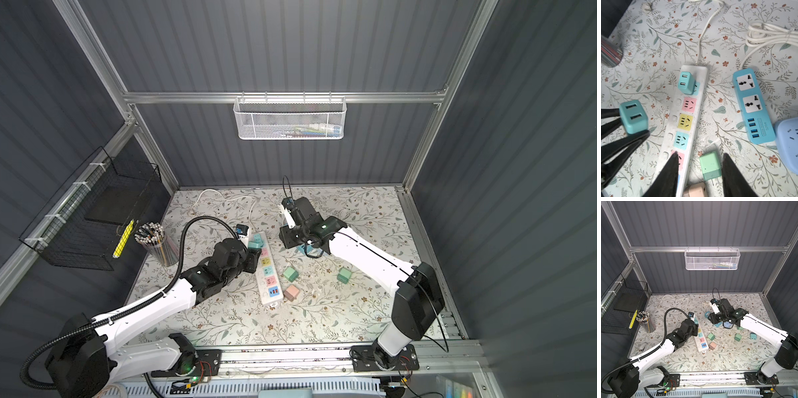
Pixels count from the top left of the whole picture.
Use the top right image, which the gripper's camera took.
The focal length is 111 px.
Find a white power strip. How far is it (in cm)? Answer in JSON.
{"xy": [698, 102], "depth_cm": 28.0}
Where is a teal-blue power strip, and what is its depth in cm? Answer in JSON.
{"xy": [753, 105], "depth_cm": 24.6}
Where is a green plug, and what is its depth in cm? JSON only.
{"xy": [710, 165], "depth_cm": 24.4}
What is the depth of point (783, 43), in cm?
29.0
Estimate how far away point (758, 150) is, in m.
0.25
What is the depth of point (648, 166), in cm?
30.4
